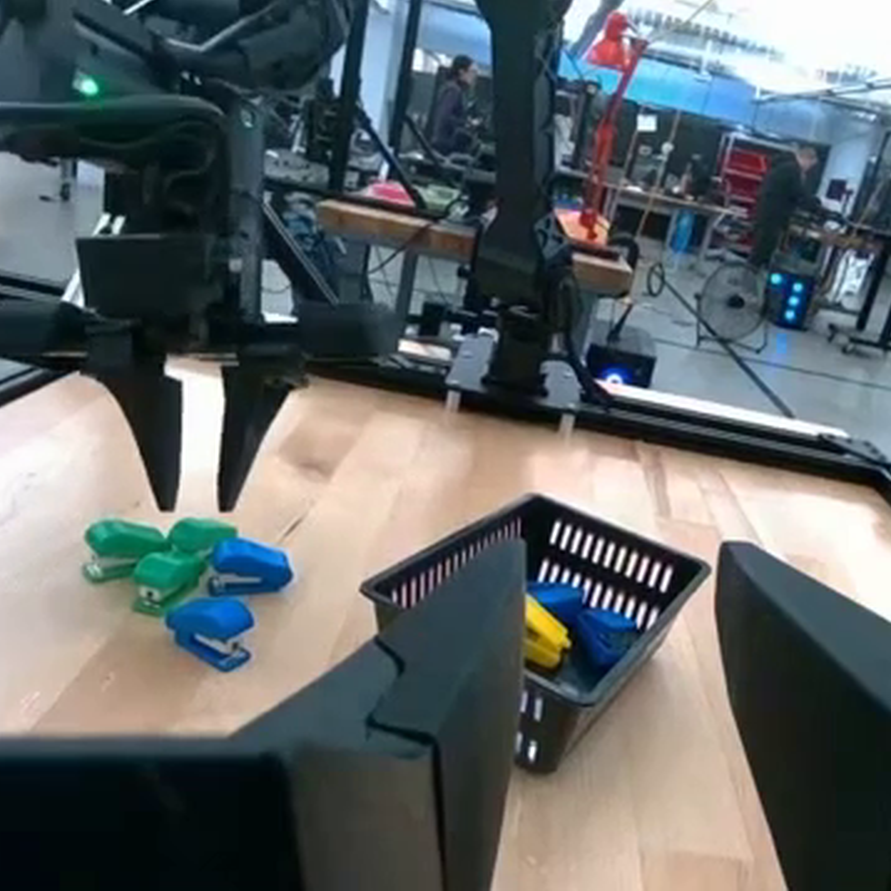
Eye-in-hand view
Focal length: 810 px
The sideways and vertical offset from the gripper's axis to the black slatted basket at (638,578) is 1.4 in to the right and 6.6 in down.
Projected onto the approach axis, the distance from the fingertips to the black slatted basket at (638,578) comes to 11.4 in.
